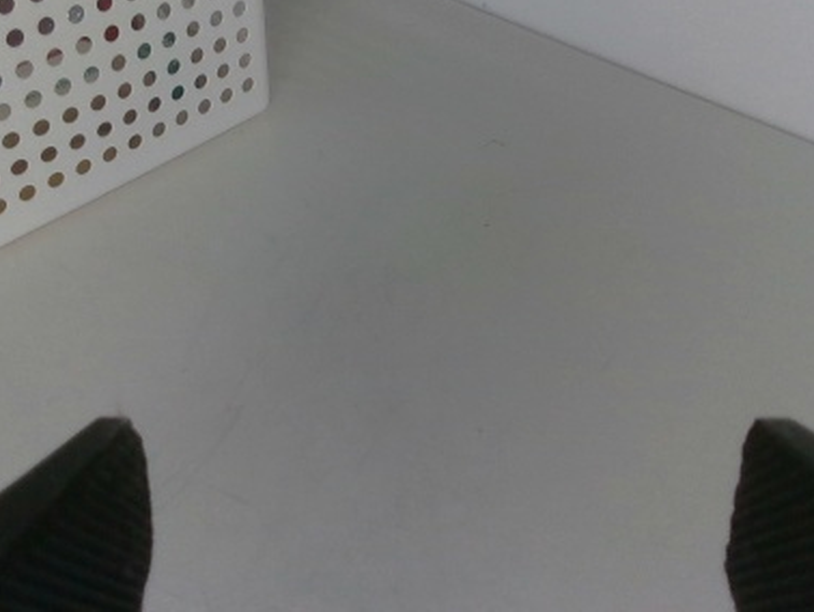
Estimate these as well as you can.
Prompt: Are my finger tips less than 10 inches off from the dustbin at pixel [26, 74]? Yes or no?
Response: no

